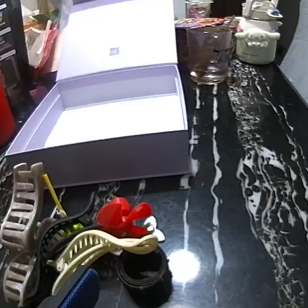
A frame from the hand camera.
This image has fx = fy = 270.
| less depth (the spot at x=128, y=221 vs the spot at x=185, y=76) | The spot at x=128, y=221. |
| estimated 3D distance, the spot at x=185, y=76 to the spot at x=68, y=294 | 52cm. |
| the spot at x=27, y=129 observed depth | 35cm. |
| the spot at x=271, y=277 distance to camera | 19cm. |
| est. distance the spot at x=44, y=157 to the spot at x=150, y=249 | 17cm. |
